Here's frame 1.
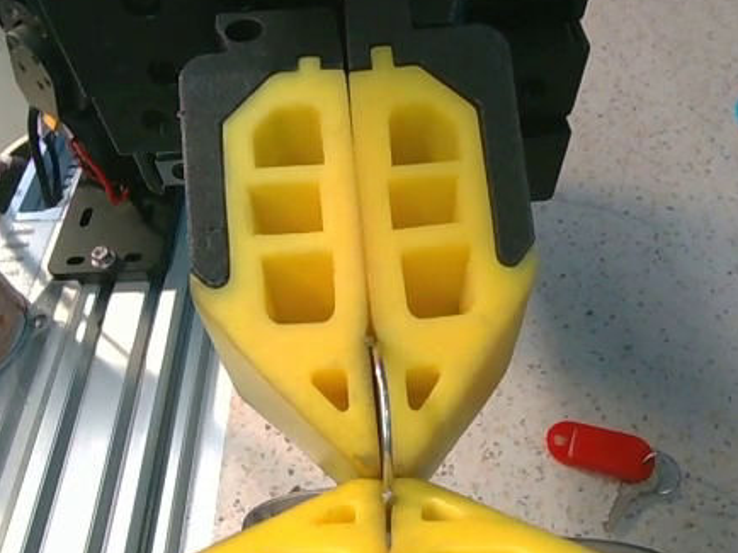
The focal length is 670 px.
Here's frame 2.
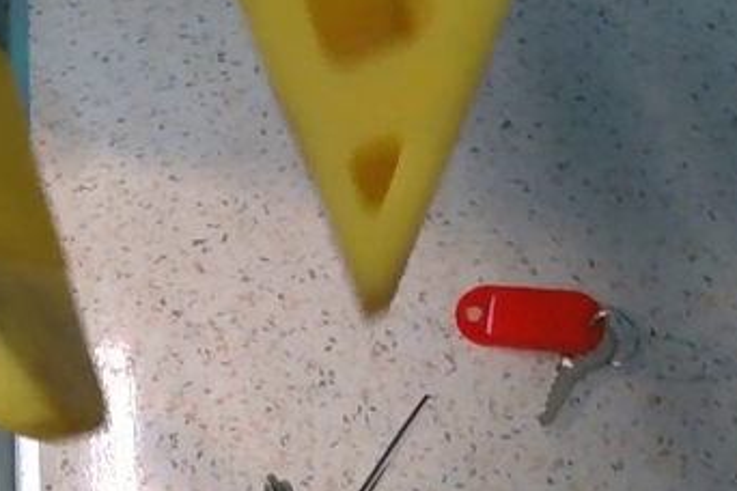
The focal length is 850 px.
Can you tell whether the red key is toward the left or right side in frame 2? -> Right.
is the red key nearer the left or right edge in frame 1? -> Right.
